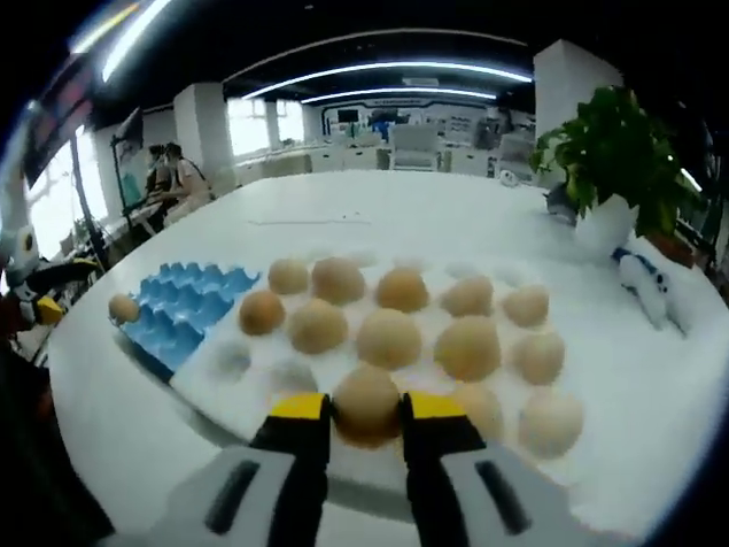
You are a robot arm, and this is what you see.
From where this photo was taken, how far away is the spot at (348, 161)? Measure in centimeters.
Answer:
243.8
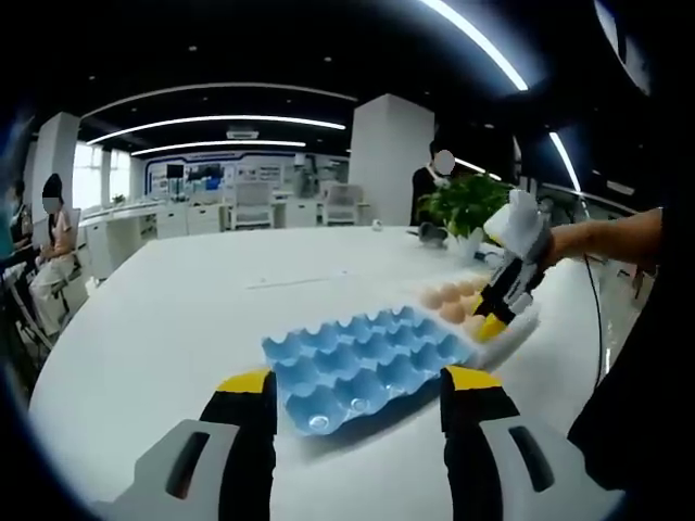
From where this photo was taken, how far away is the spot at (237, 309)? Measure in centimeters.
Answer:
36.1
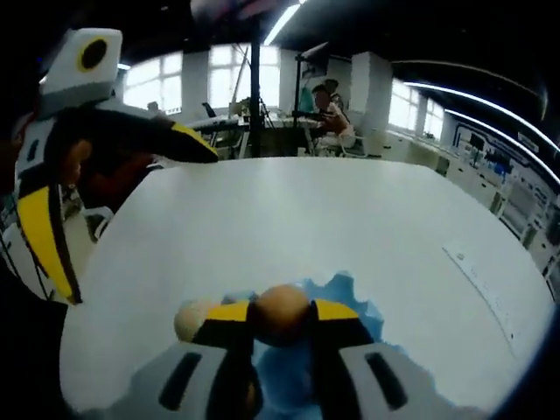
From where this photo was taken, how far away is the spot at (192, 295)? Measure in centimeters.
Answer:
15.2
